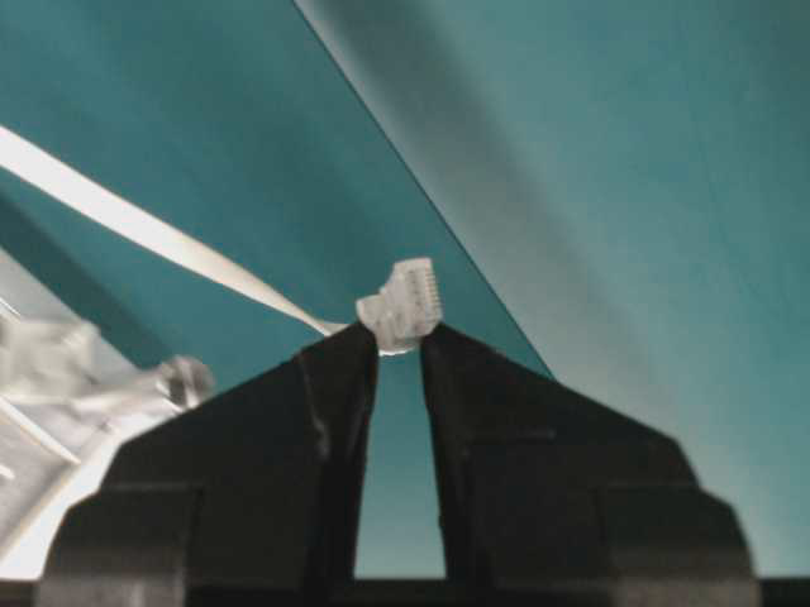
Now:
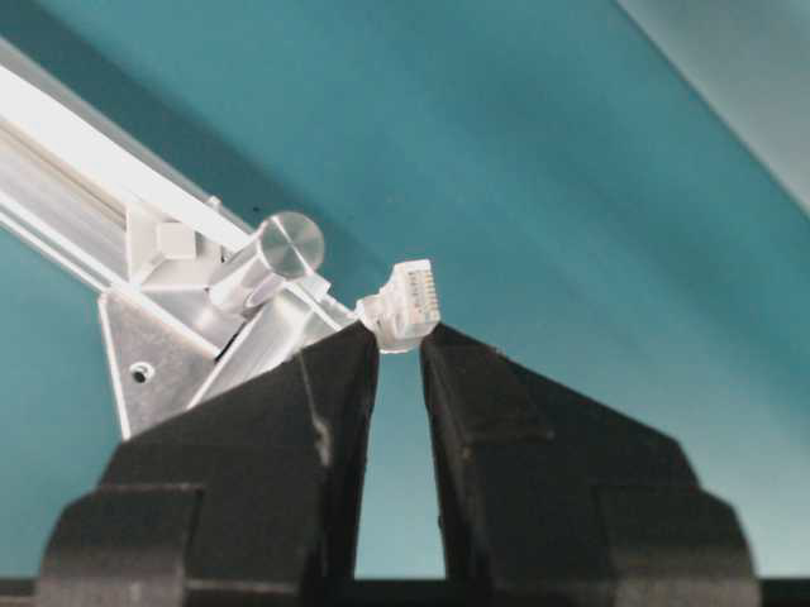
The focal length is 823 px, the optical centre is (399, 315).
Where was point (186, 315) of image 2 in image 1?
[50, 425]
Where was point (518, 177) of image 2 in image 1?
[328, 314]
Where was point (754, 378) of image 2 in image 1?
hidden
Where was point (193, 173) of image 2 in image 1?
[49, 288]
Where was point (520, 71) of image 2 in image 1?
[336, 225]
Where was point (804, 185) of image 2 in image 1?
[539, 338]
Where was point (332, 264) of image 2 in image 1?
hidden
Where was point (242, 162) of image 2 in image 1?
[95, 282]
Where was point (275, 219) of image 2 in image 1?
[179, 363]
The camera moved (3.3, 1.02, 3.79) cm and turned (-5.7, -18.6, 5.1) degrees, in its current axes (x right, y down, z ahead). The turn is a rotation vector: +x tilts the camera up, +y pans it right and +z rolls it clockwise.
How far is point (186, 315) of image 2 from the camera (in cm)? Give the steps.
Match in image 1: (50, 425)
Lens distortion: small
With the camera's turn undone = (50, 425) rotated by (5.7, 18.6, -5.1) degrees = (344, 353)
Parallax in x = 344 − 186 = 158 px
Pixels from centre = 344 − 399 = -55 px
Depth = (focal length × move right − pixels from centre × move ahead) / parallax = (823 × 3.3 − (-55) × 3.79) / 158 = (2715.9 − (-208.45)) / 158 = 2924.35 / 158 = 18.5 cm
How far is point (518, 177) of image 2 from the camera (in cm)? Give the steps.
Match in image 1: (328, 314)
Lens distortion: small
With the camera's turn undone = (328, 314) rotated by (5.7, 18.6, -5.1) degrees = (596, 224)
Parallax in x = 596 − 518 = 78 px
Pixels from centre = 596 − 399 = 197 px
Depth = (focal length × move right − pixels from centre × move ahead) / parallax = (823 × 3.3 − 197 × 3.79) / 78 = (2715.9 − 746.63) / 78 = 1969.27 / 78 = 25.2 cm
